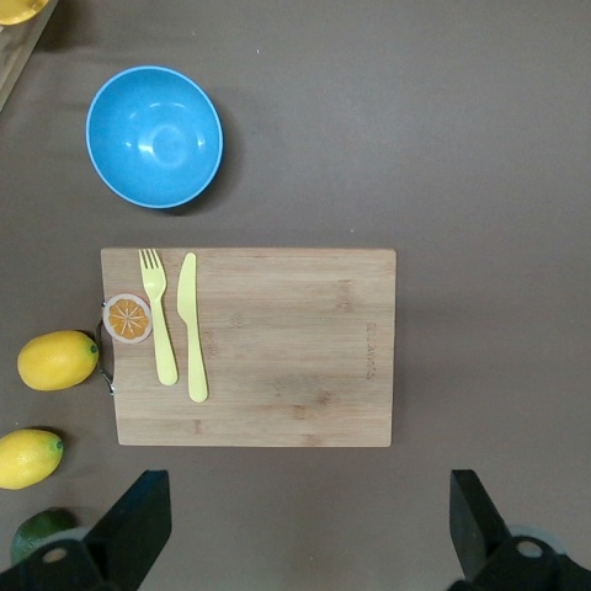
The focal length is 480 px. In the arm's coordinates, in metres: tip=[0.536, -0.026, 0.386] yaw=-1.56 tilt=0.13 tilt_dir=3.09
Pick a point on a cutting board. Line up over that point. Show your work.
Cutting board: pixel (297, 320)
Where the gripper would land: (335, 281)
Error right in the image: about -0.043 m
Error up in the image: about -0.045 m
Image right, in the arm's axes = (cos(yaw), sin(yaw)) = (cos(-1.56), sin(-1.56)) = (0.011, -1.000)
Image up, in the arm's axes = (-sin(yaw), cos(yaw)) = (1.000, 0.011)
Move = error right * image right + error up * image up = -0.043 * (0.011, -1.000) + (-0.045) * (1.000, 0.011) = (-0.045, 0.043) m
Goal = tip + move = (0.536, -0.026) + (-0.045, 0.043) = (0.491, 0.017) m
Distance to move = sqrt((-0.045)^2 + 0.043^2) = 0.062 m
Lined up before the move (within 0.02 m)? 0.062 >= 0.02, so no
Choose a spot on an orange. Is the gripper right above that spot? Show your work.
Orange: pixel (124, 313)
Where the gripper would land: (335, 281)
Error right in the image: about -0.238 m
Error up in the image: about -0.032 m
Image right, in the arm's axes = (cos(yaw), sin(yaw)) = (cos(-1.56), sin(-1.56)) = (0.011, -1.000)
Image up, in the arm's axes = (-sin(yaw), cos(yaw)) = (1.000, 0.011)
Move = error right * image right + error up * image up = -0.238 * (0.011, -1.000) + (-0.032) * (1.000, 0.011) = (-0.035, 0.238) m
Goal = tip + move = (0.536, -0.026) + (-0.035, 0.238) = (0.501, 0.212) m
Distance to move = sqrt((-0.035)^2 + 0.238^2) = 0.241 m
Lined up (within 0.02 m)? 0.241 >= 0.02, so no
